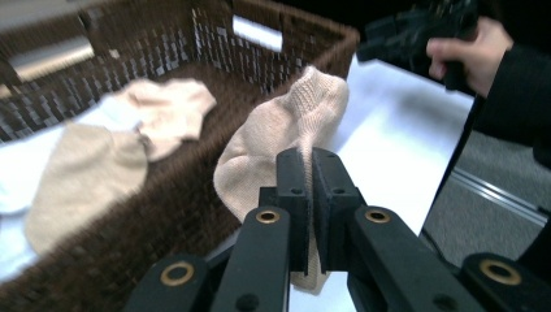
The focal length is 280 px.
the point at <339, 85> to the beige sock near <286, 130> straight line: 3 cm
the beige sock near <286, 130> depth estimate: 14 cm
the point at <77, 238> camera distance: 12 cm
